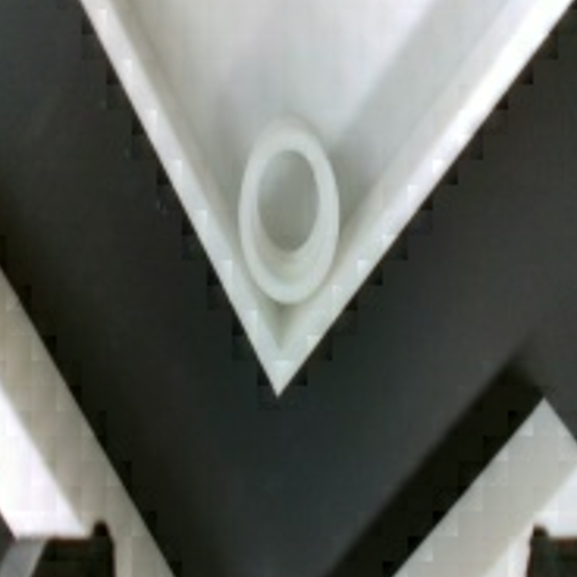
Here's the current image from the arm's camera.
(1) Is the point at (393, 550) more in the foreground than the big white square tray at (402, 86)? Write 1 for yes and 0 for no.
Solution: 0
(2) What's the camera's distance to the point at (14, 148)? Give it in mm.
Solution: Around 180 mm
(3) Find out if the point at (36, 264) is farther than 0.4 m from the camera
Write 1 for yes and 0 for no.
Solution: 0
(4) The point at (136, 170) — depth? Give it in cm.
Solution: Around 18 cm
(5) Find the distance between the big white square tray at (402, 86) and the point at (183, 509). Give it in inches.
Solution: Around 5 in
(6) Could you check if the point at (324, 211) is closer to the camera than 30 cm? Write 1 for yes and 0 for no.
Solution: 1
